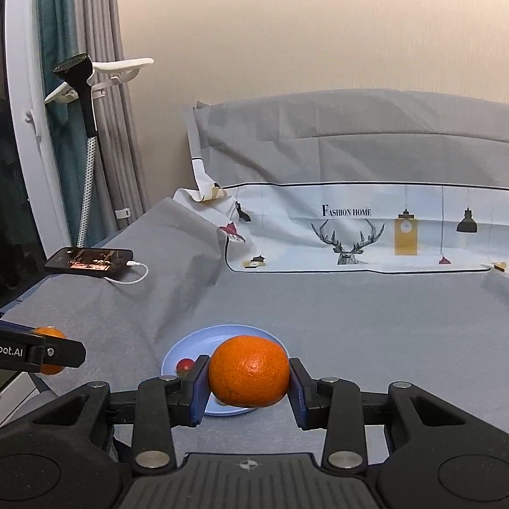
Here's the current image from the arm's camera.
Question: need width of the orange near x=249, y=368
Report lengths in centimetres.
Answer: 3.0 centimetres

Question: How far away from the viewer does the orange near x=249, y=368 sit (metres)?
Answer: 0.116 metres

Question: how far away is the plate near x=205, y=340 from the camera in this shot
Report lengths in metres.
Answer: 0.560 metres

